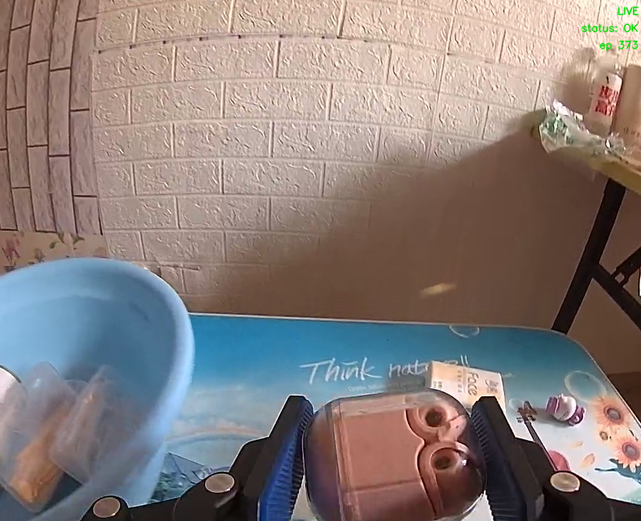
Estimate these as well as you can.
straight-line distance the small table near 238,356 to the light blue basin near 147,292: 0.115 m
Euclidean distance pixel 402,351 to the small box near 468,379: 0.079 m
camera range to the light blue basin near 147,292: 0.260 m
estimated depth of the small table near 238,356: 0.343 m
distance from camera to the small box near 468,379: 0.293 m
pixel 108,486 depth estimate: 0.122 m
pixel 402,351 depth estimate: 0.361 m
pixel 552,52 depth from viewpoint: 0.610 m
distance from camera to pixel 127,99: 0.690 m
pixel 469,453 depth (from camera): 0.087 m
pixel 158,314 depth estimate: 0.247 m
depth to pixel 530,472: 0.069 m
